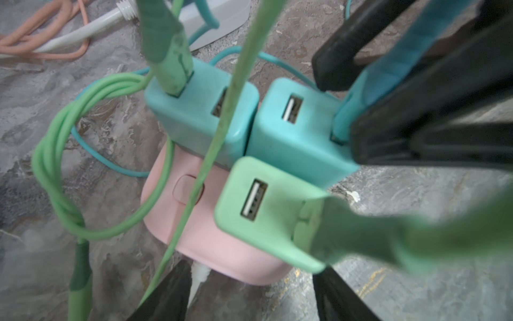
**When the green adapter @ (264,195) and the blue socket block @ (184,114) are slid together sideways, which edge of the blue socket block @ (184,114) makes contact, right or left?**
right

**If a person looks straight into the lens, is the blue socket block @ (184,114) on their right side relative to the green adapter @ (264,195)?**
yes

